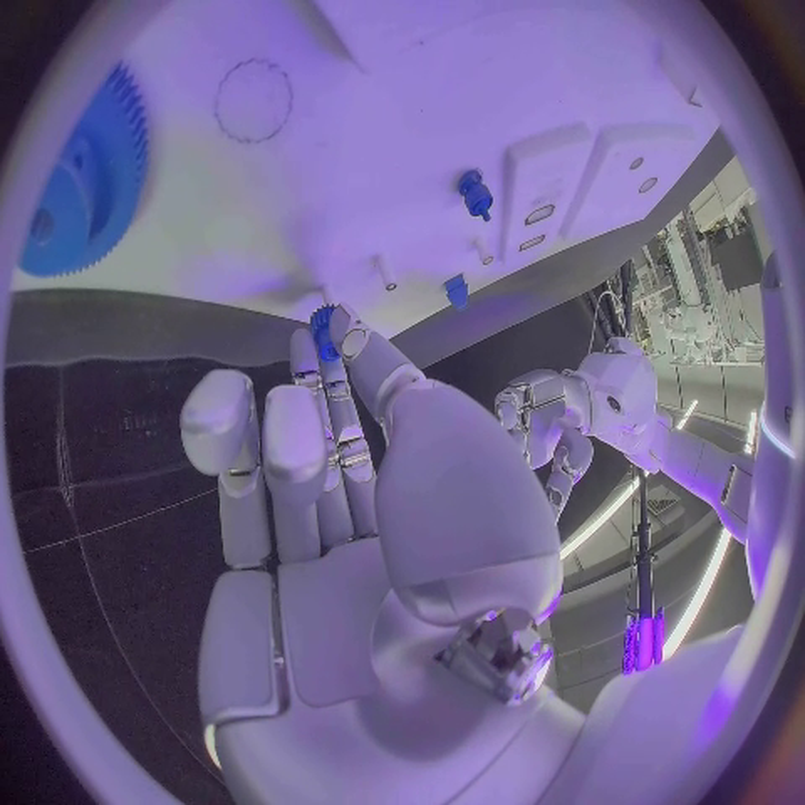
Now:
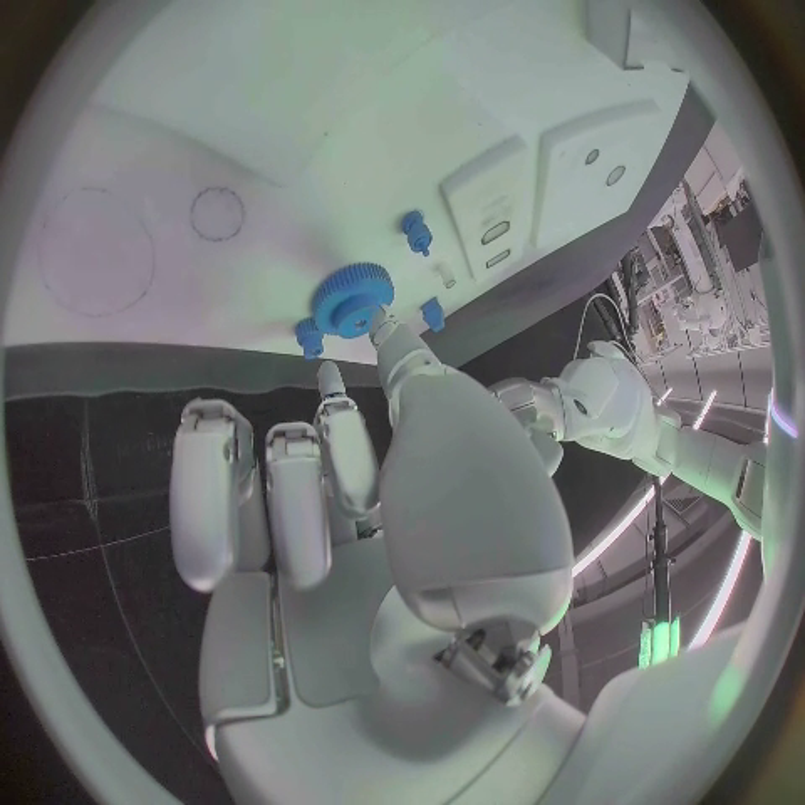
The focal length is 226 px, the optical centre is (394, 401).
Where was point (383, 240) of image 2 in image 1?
[437, 197]
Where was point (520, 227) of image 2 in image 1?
[559, 215]
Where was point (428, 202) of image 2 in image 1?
[491, 165]
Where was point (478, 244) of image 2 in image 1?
[522, 223]
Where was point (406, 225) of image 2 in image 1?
[464, 186]
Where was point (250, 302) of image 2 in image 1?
[266, 244]
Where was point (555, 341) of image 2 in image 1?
[552, 335]
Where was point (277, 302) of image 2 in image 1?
[298, 250]
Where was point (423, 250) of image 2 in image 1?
[483, 215]
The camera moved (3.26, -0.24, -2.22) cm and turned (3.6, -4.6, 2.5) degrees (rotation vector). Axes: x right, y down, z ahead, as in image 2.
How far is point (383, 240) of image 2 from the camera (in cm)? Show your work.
In image 1: (437, 197)
Lens distortion: too large to triangulate
Depth by eye ≈ 12.3 cm
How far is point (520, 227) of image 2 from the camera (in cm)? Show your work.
In image 1: (559, 215)
Lens distortion: too large to triangulate
Depth by eye ≈ 14.0 cm
